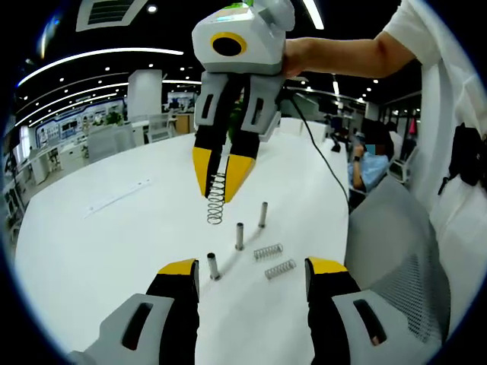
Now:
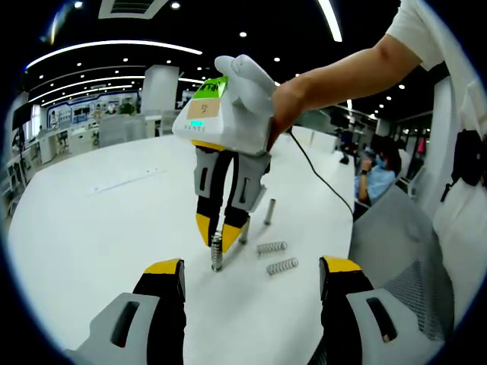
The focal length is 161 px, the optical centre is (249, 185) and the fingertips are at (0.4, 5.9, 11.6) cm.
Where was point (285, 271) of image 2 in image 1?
[283, 274]
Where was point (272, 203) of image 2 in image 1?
[264, 206]
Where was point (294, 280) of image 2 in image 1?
[292, 282]
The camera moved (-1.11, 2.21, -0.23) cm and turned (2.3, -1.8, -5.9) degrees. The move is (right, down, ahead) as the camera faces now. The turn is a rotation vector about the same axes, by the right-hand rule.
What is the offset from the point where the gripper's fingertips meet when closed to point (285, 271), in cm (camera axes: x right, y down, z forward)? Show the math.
Same point in image 1: (283, 274)
Lens distortion: too large to triangulate
Depth by eye ≈ 23.2 cm
Right of the camera ≈ 5.8 cm
Down from the camera ≈ 14.2 cm
Offset = (right, down, depth) − fingertips = (5.8, 14.2, 23.2) − (0.4, 5.9, 11.6) = (5.4, 8.3, 11.6) cm
Would closing now pinch that exact spot? no
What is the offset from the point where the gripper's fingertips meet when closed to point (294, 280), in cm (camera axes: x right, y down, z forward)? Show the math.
Same point in image 1: (292, 282)
Lens distortion: too large to triangulate
Depth by eye ≈ 21.5 cm
Right of the camera ≈ 7.0 cm
Down from the camera ≈ 15.1 cm
Offset = (right, down, depth) − fingertips = (7.0, 15.1, 21.5) − (0.4, 5.9, 11.6) = (6.6, 9.2, 9.9) cm
Would closing now pinch that exact spot? no
